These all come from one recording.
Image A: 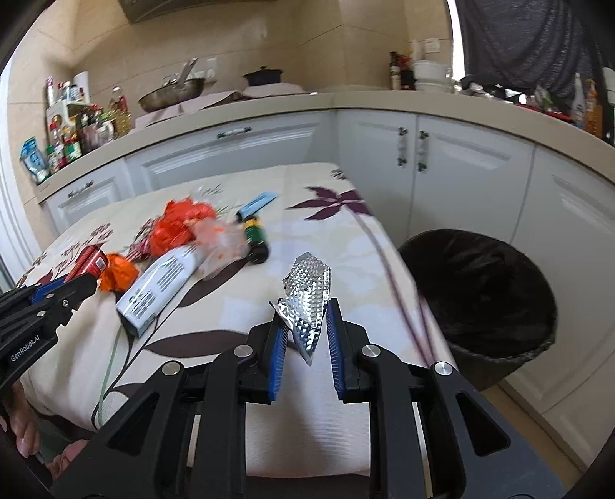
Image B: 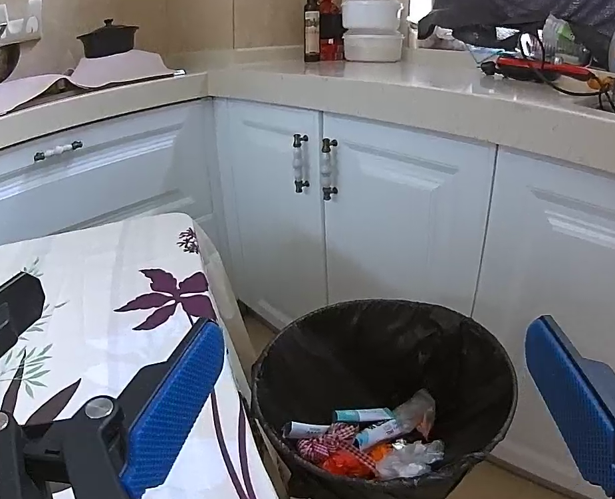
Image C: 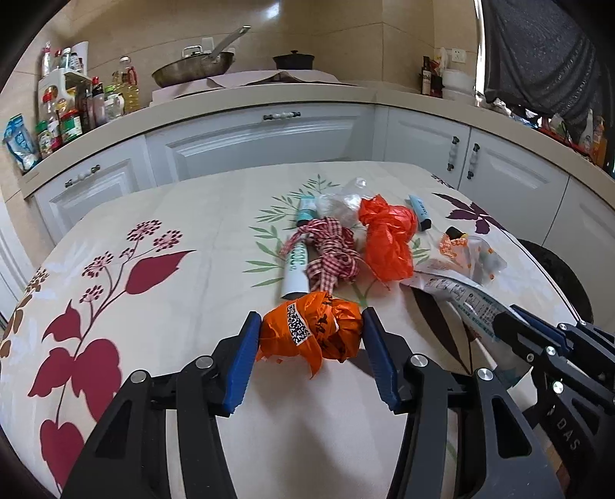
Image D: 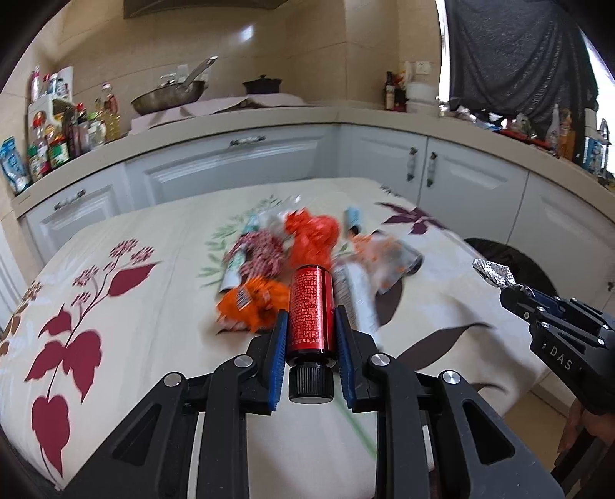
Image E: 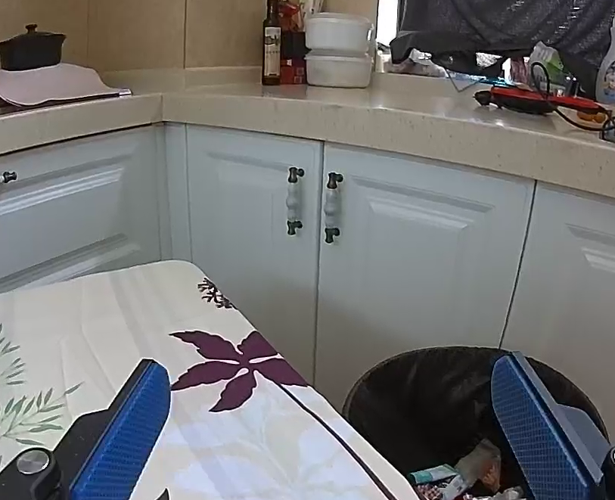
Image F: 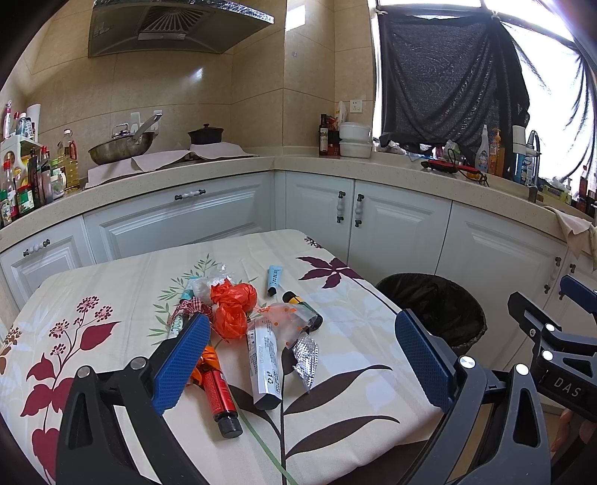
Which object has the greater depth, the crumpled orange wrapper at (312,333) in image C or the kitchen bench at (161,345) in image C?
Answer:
kitchen bench
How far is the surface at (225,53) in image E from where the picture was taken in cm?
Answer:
110.8
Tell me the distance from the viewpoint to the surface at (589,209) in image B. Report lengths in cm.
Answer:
42.8
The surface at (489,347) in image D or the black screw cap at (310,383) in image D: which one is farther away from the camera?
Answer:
surface at (489,347) in image D
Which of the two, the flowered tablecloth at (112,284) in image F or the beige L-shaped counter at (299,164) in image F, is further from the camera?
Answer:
beige L-shaped counter
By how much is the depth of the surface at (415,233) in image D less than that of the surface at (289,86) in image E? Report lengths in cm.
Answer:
79.9
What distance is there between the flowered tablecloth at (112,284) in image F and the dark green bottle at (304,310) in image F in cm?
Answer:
39.6
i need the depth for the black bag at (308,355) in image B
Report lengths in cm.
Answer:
48.9
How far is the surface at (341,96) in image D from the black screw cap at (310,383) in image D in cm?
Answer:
116.4
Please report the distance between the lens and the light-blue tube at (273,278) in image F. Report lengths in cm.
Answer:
37.1
